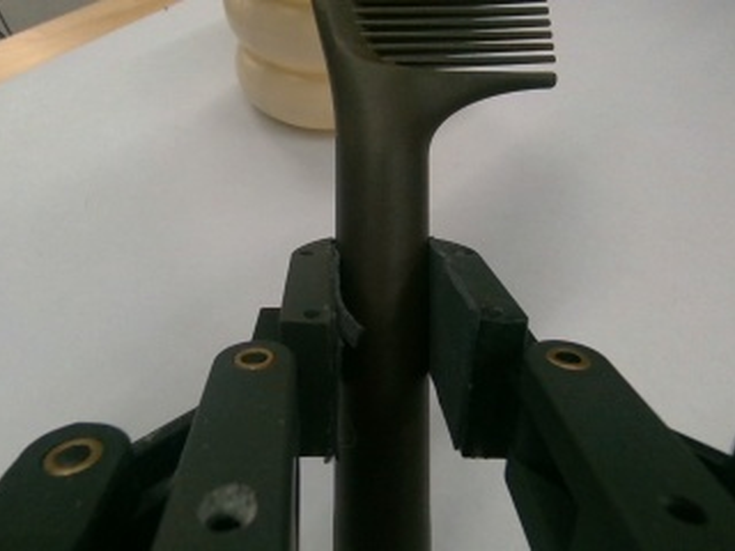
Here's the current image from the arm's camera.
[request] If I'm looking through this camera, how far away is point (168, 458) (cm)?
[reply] 6.5
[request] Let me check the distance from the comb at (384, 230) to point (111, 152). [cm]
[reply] 21.9
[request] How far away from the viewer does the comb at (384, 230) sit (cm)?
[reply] 8.7
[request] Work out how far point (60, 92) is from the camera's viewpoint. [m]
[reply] 0.282
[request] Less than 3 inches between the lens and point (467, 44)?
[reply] no
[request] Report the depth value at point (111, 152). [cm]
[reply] 25.0
